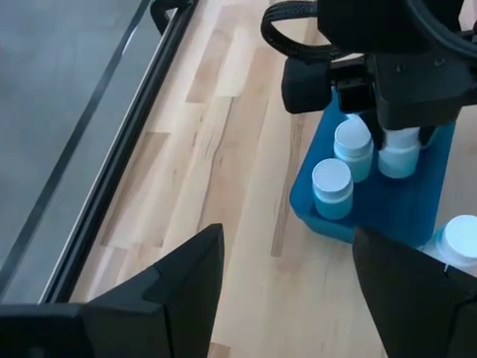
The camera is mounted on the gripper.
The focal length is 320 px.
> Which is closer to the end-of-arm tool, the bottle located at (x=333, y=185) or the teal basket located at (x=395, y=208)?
The bottle is nearer.
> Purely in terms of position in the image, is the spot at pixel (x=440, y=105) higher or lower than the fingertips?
In the image, the spot at pixel (x=440, y=105) appears higher than the fingertips.
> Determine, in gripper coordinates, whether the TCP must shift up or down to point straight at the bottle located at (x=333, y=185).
In the gripper's frame, pointing straight at the bottle located at (x=333, y=185) requires the gripper to move down.
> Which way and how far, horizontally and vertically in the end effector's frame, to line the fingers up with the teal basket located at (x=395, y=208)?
You'd move 5.3 inches to the right and 3.4 inches down.
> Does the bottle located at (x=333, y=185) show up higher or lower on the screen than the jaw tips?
In the picture, the bottle located at (x=333, y=185) appears higher than the jaw tips.
